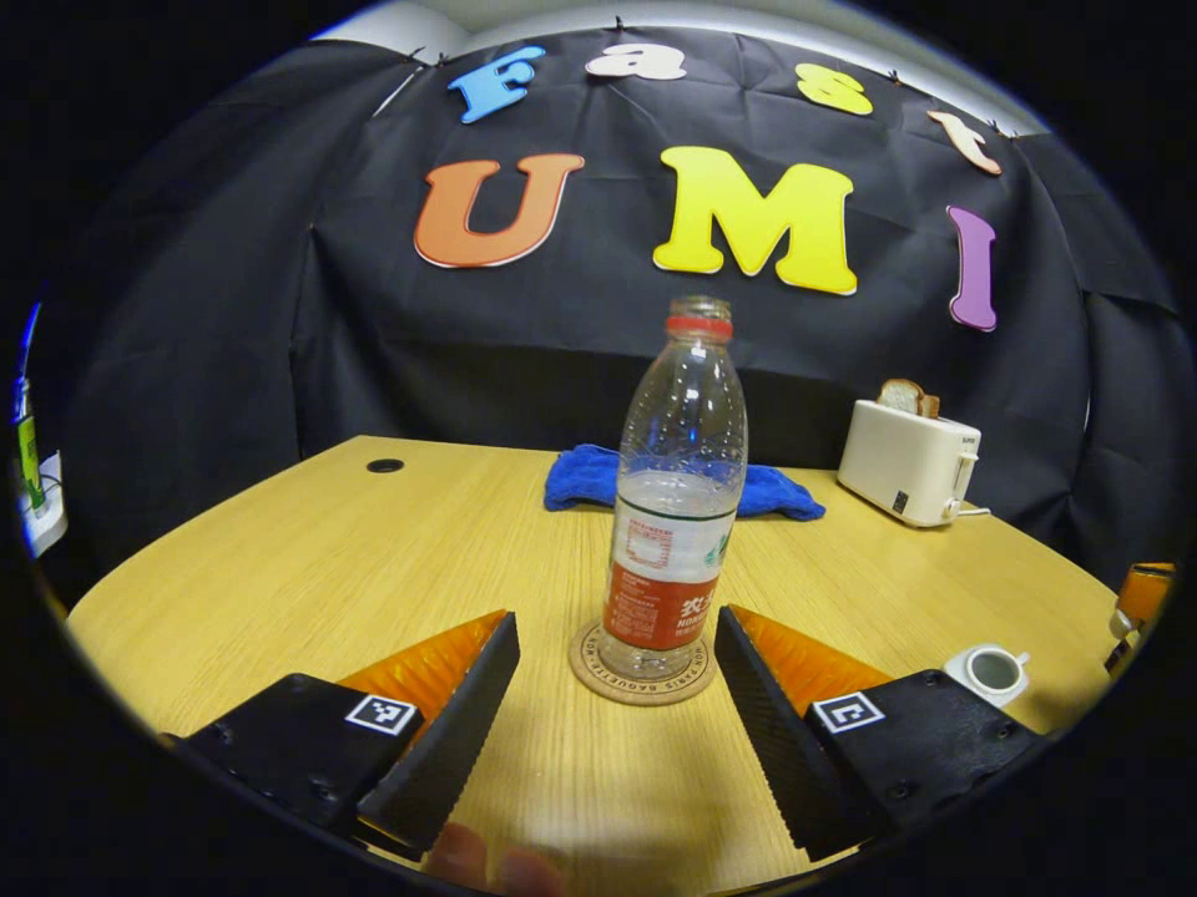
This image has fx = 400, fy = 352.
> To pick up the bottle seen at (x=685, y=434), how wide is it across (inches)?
About 2.0 in.
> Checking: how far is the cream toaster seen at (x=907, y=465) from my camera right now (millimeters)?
About 413 mm.
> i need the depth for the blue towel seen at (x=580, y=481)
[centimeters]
About 46.0 cm.
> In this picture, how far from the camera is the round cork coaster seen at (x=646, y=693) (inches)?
About 7.0 in.
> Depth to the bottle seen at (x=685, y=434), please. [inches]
About 5.9 in.
